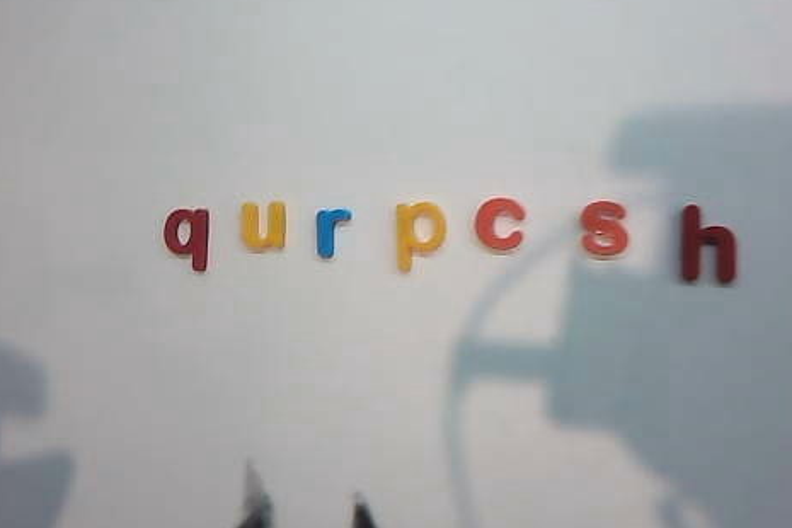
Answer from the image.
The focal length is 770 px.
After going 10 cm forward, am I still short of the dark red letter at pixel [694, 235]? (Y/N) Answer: Y.
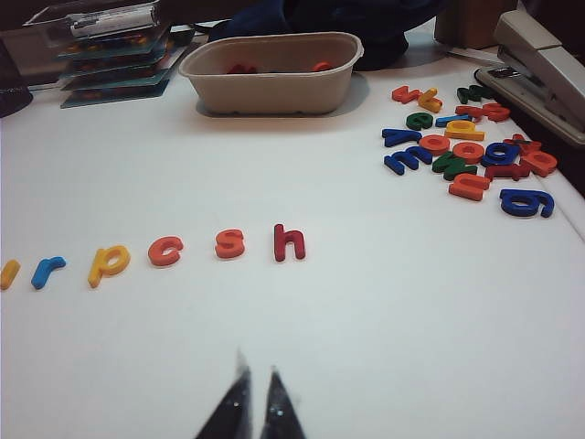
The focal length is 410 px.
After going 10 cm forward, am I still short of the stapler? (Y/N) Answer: Y.
